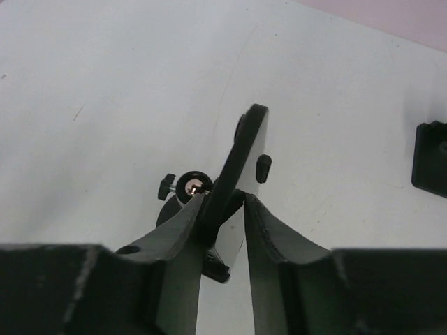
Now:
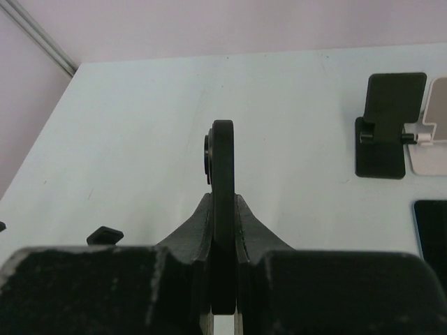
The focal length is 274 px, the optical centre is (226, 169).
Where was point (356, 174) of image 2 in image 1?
[412, 183]
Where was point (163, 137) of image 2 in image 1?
[194, 71]
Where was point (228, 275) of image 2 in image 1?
moved
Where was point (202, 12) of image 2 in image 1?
out of view
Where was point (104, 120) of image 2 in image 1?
[110, 21]
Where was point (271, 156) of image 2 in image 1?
[325, 136]
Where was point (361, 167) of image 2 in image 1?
[421, 177]
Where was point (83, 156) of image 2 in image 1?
[72, 60]
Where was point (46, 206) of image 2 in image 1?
[2, 112]
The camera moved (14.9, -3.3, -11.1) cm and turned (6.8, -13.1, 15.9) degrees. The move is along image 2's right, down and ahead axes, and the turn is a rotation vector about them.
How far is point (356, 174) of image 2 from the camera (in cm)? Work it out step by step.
In image 1: (412, 183)
Lens distortion: small
With the camera's turn undone = (412, 183) rotated by (-6.8, 13.1, -15.9) degrees = (523, 149)
Parallax in x = 523 − 356 = 167 px
Pixels from centre = 523 − 226 = 297 px
Depth = (focal length × move right − pixels from centre × move ahead) ÷ parallax = (274 × 14.9 − 297 × (-11.1)) ÷ 167 = (4082.6 − (-3296.7)) ÷ 167 = 7379.3 ÷ 167 = 44.2 cm
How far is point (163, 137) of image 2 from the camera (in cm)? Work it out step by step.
In image 1: (194, 71)
Lens distortion: small
With the camera's turn undone = (194, 71) rotated by (-6.8, 13.1, -15.9) degrees = (236, 110)
Parallax in x = 236 − 163 = 73 px
Pixels from centre = 236 − 226 = 10 px
Depth = (focal length × move right − pixels from centre × move ahead) ÷ parallax = (274 × 14.9 − 10 × (-11.1)) ÷ 73 = (4082.6 − (-111)) ÷ 73 = 4193.6 ÷ 73 = 57.4 cm
